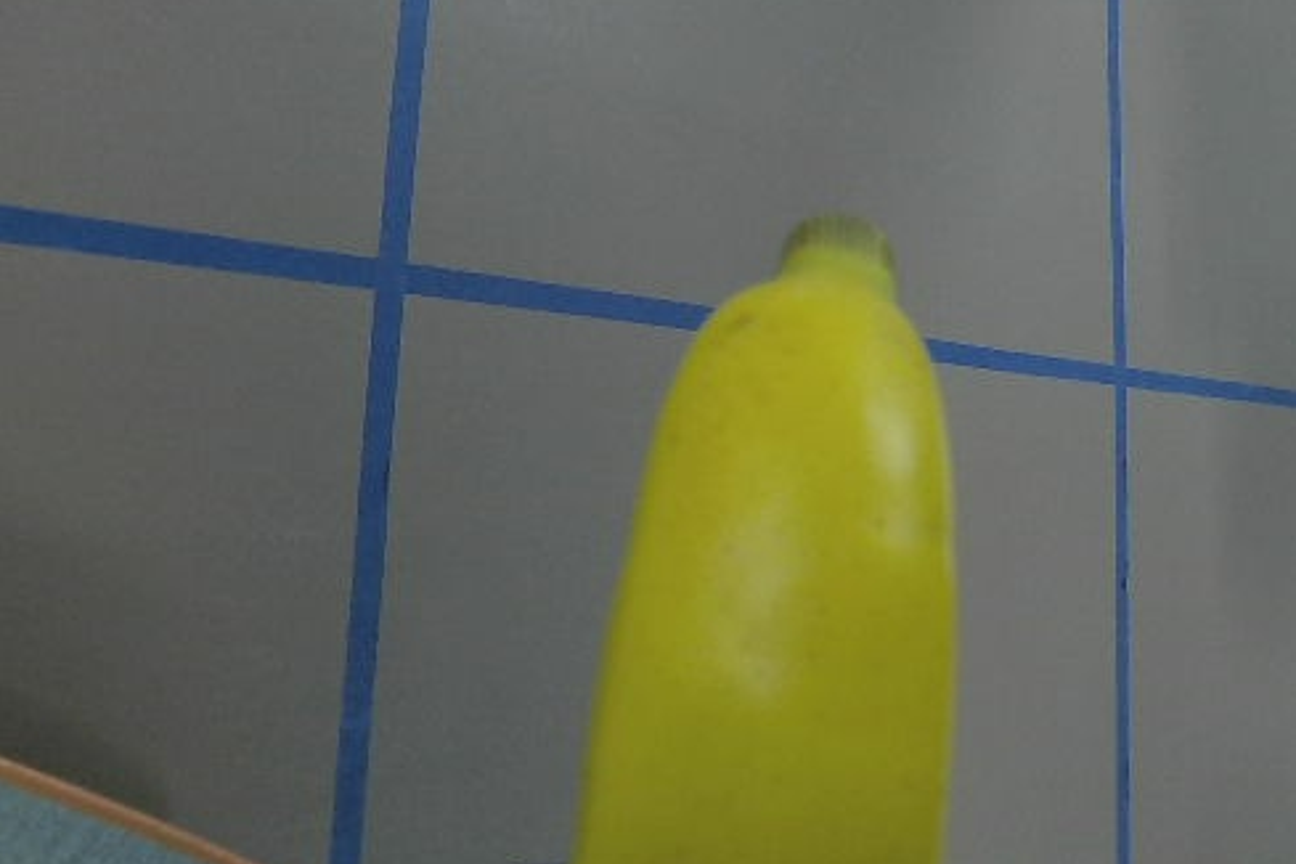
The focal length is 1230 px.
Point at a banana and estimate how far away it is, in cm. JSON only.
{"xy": [777, 685], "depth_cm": 11.2}
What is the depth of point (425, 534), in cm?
40.2
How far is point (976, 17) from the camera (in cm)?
59.4
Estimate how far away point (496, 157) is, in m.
0.432
